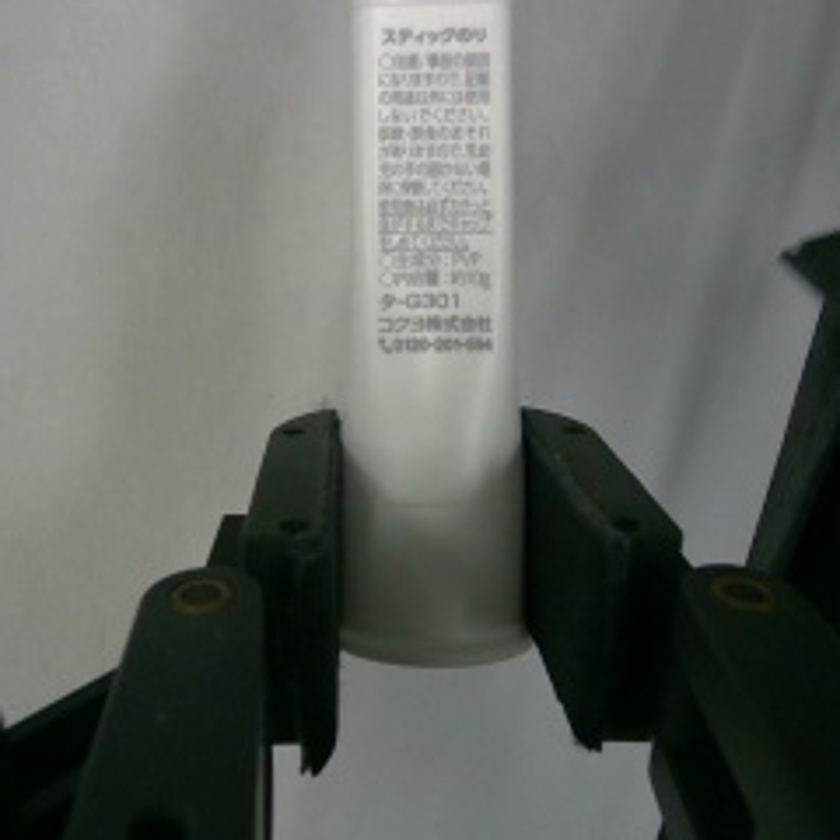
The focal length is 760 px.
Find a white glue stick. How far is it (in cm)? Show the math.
Location: (432, 463)
Endpoints: (355, 332), (509, 332)
Apparent size = 509 - 355 = 154 px
Actual size ≈ 1.6 cm
Distance from the camera = focal length × actual size / apparent size = 760 × 1.6 / 154 = 7.9 cm
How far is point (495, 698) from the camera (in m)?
0.15
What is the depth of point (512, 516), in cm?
8.1
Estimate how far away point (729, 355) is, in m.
0.17
